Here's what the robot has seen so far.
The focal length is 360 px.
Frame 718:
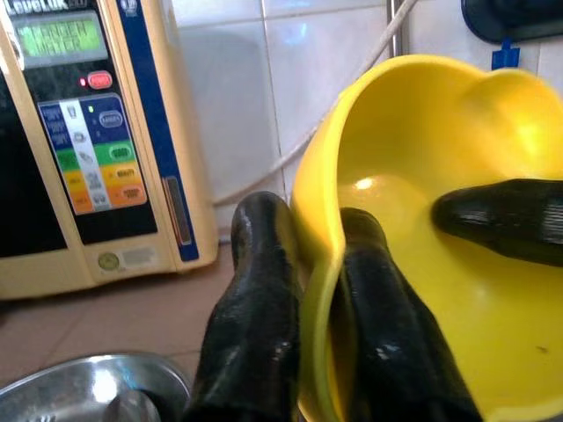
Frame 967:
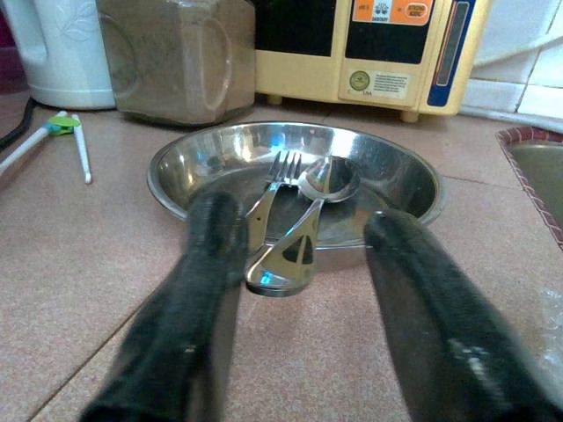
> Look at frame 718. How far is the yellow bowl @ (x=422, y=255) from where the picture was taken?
14.4 centimetres.
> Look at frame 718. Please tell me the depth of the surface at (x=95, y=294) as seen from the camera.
37.4 centimetres.
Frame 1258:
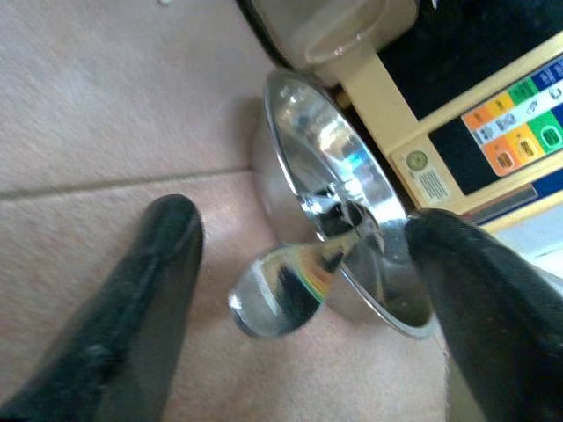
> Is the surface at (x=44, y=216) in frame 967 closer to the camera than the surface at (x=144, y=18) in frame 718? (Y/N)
Y.
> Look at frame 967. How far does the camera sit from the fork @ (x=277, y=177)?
24.6 centimetres.
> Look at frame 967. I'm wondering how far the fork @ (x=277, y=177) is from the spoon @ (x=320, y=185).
3.1 centimetres.
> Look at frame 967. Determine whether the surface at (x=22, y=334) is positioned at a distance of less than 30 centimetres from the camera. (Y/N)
Y.
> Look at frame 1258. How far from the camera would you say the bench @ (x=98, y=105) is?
11.9 centimetres.
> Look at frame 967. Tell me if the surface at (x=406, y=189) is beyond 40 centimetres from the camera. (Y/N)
N.
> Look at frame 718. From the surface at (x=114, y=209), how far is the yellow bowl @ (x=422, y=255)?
28.8 centimetres.
